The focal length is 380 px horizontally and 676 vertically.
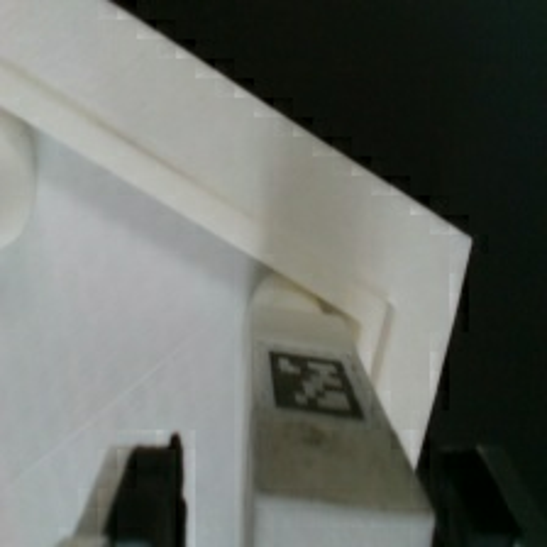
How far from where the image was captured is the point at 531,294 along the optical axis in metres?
0.16

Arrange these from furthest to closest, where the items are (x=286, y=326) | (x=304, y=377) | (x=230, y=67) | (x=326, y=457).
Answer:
(x=230, y=67), (x=286, y=326), (x=304, y=377), (x=326, y=457)

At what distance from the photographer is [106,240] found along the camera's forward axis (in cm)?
14.6

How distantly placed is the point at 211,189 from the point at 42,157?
2.70 inches

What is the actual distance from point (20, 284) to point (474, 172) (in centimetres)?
17.6

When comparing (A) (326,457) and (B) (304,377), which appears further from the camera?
(B) (304,377)

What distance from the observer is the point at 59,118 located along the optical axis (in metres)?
0.12

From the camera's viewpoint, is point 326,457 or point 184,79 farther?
point 184,79

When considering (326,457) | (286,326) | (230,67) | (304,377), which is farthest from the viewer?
(230,67)

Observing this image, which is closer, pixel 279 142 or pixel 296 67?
pixel 279 142

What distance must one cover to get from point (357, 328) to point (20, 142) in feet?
0.40

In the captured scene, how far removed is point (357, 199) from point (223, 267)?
5.5cm

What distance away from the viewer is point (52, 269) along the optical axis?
0.480 feet

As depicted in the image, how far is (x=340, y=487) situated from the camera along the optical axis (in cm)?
6.8

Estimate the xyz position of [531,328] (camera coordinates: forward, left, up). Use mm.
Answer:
(161, -105, -14)

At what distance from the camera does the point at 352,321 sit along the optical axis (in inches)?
5.04

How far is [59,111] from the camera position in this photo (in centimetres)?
11.5

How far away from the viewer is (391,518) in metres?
0.07

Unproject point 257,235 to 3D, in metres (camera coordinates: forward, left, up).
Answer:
(0.123, 0.006, 0.006)

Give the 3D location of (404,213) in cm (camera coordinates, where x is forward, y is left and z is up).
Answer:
(12.4, -4.1, 1.0)

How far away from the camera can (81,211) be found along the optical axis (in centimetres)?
14.4

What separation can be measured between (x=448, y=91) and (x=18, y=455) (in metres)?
0.19

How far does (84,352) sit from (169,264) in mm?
39
